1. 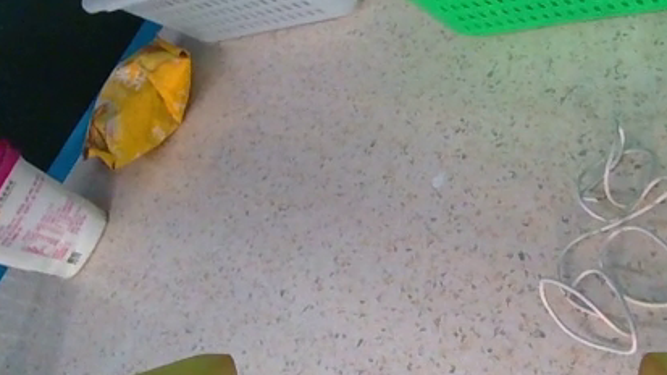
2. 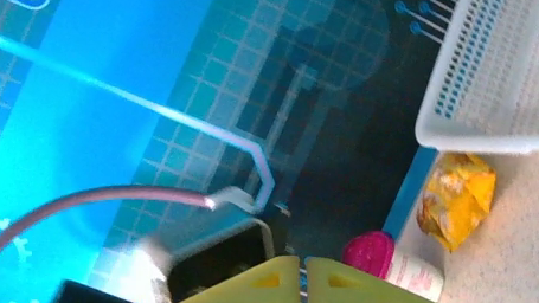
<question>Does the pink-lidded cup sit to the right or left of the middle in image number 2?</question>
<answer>right</answer>
